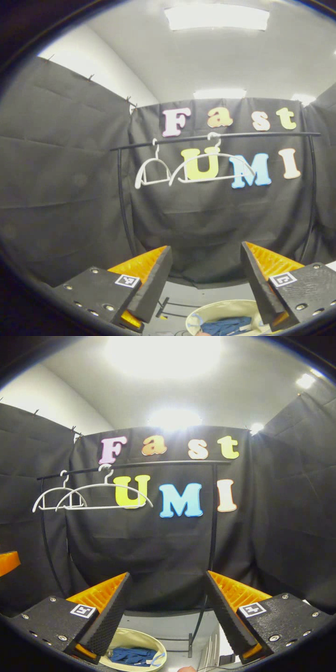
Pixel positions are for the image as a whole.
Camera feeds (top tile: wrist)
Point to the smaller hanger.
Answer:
[153, 173]

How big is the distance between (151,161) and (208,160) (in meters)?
0.460

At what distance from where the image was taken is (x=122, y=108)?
1.357 meters

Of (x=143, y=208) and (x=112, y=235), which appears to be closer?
(x=112, y=235)

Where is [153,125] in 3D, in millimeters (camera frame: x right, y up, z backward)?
(-148, 449, -1349)

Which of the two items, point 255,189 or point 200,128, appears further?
point 200,128

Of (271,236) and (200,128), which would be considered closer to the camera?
(271,236)

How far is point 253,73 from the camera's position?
5.896 feet

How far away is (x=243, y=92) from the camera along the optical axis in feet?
7.704

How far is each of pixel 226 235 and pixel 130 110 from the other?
162.2cm

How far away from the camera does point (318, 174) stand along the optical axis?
29.27 inches

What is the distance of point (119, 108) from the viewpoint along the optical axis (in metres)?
1.311

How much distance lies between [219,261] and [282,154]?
114.1 centimetres

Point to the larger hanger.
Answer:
(213, 169)

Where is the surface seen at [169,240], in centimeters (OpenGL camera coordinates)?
(-2.2, -64.7, -106.8)

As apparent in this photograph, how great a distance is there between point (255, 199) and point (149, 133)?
1104 millimetres

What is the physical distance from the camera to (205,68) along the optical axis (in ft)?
6.602

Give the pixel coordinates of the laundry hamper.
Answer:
(213, 312)

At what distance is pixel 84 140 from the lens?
930 millimetres

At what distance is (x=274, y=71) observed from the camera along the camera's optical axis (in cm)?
151.7
